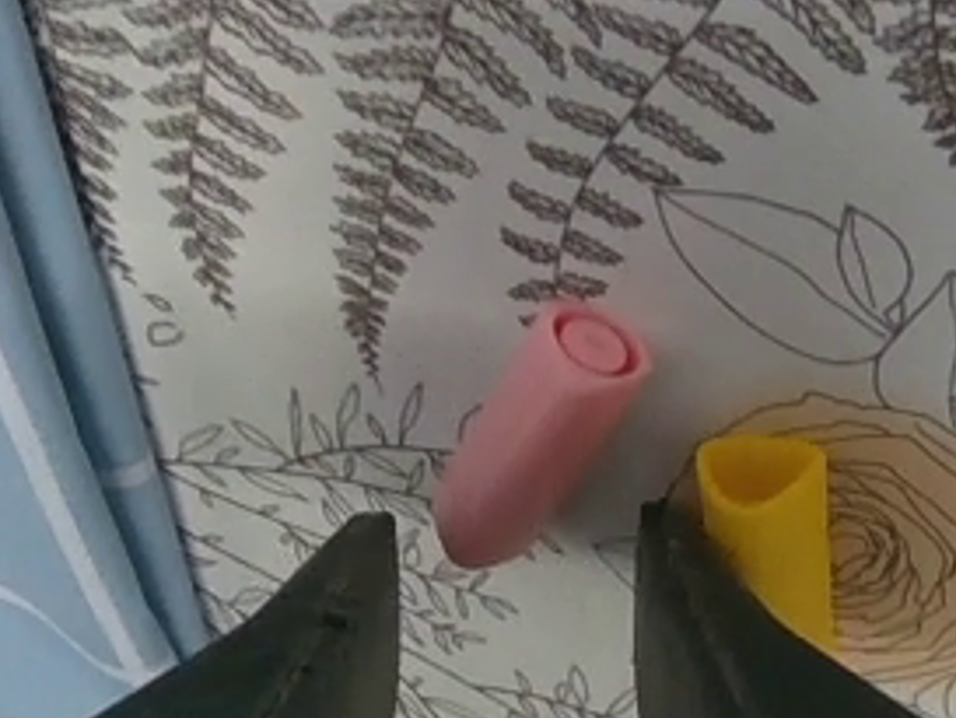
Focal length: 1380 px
Query: In a photo editor, should I drag the small pink cap seen at (541, 429) left or right to bring it horizontally closer to the yellow cap seen at (765, 499)?
Result: right
Query: Is the yellow cap seen at (765, 499) closest to the left or right edge of the photo?
Result: right
